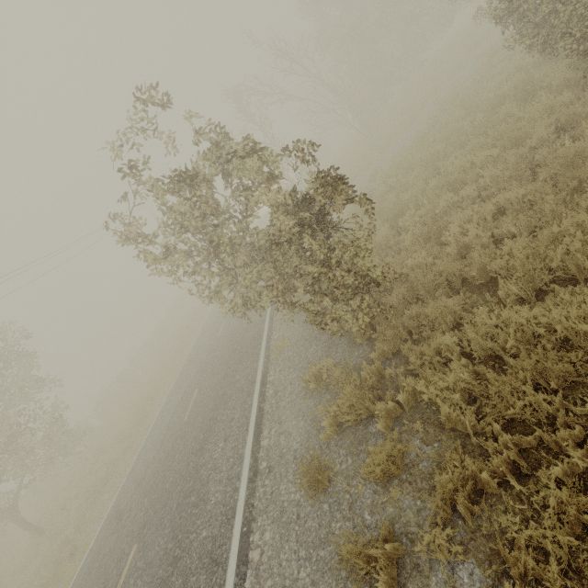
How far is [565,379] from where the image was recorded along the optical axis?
11.2 ft

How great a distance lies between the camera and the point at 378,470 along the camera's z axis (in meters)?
3.50

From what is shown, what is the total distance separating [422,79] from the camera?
21719 mm

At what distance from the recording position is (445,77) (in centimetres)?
1859

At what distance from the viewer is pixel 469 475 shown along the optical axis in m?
3.21

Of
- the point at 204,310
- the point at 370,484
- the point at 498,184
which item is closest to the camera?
the point at 370,484

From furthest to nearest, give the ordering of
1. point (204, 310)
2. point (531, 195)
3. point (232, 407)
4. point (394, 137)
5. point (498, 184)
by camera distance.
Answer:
point (204, 310) > point (394, 137) > point (232, 407) > point (498, 184) > point (531, 195)

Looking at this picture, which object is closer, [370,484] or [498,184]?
[370,484]

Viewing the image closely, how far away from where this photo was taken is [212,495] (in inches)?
241

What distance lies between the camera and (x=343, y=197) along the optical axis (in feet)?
14.9

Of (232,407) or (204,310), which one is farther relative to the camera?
(204,310)

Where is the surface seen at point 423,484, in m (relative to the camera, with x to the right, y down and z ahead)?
(1.58, 2.34, 3.60)

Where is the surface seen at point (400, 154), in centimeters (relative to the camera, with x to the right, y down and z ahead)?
(530, -695, 1469)

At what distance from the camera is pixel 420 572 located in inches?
119

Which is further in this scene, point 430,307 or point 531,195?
point 531,195

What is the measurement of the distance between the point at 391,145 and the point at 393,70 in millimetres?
11138

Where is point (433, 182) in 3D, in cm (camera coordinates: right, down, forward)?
(399, -320, 842)

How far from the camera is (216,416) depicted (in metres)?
8.53

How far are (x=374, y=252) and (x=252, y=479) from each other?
6289mm

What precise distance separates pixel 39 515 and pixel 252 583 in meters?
20.4

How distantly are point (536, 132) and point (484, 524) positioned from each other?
289 inches

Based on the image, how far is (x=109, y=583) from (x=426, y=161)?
559 inches
